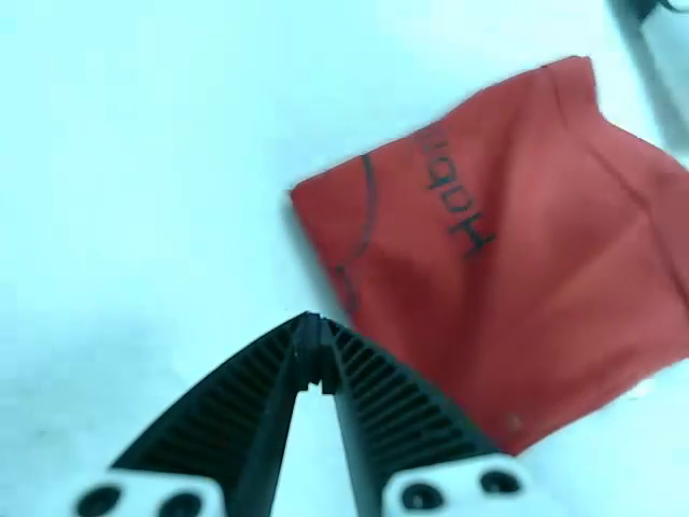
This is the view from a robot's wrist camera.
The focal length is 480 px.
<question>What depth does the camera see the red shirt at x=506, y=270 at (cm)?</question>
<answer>The red shirt at x=506, y=270 sits about 20.2 cm away.</answer>
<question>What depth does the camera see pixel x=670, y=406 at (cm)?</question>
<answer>Pixel x=670, y=406 sits about 21.6 cm away.</answer>
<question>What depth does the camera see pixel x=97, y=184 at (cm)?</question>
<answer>Pixel x=97, y=184 sits about 23.3 cm away.</answer>
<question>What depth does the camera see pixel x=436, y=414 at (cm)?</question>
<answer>Pixel x=436, y=414 sits about 9.4 cm away.</answer>
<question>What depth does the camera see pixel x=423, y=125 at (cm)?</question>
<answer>Pixel x=423, y=125 sits about 24.5 cm away.</answer>
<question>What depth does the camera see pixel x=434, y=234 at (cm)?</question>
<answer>Pixel x=434, y=234 sits about 21.1 cm away.</answer>
